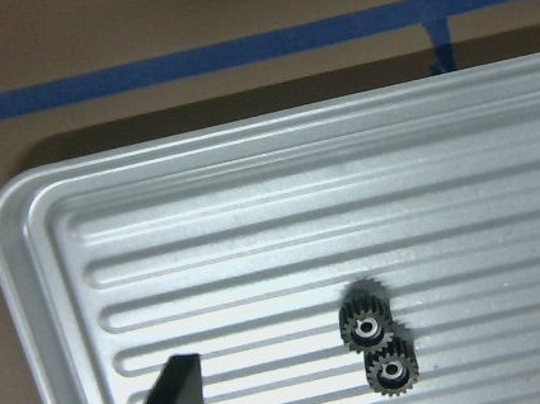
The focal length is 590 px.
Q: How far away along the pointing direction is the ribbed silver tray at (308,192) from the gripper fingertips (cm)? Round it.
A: 8 centimeters
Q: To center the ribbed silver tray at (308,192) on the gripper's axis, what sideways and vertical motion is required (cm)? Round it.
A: Left by 2 centimeters; up by 4 centimeters
